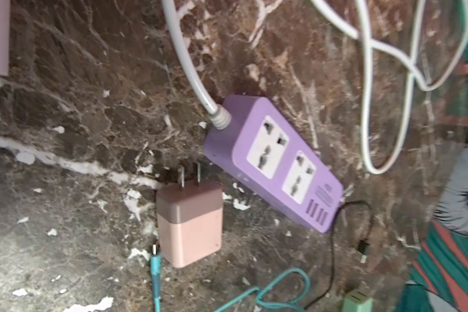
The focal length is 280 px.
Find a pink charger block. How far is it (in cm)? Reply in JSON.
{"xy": [190, 229], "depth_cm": 17.9}
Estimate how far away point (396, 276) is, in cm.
53.9
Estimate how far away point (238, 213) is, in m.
0.24
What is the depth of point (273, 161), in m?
0.21
